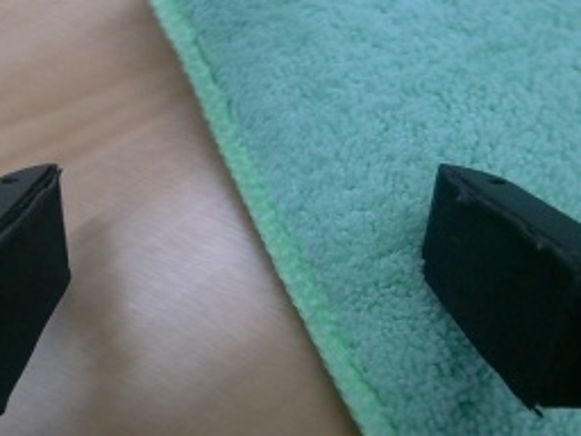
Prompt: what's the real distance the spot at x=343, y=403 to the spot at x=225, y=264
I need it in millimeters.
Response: They're about 36 millimeters apart.

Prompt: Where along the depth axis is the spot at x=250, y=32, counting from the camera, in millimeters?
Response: It's 116 millimeters away.

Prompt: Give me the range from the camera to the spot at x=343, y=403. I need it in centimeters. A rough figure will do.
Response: Around 10 centimeters.

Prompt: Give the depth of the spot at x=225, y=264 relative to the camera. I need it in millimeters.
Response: It's roughly 107 millimeters from the lens.

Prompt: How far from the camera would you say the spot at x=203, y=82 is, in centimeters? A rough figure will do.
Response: It's about 11 centimeters away.

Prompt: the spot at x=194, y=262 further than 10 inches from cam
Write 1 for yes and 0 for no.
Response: 0

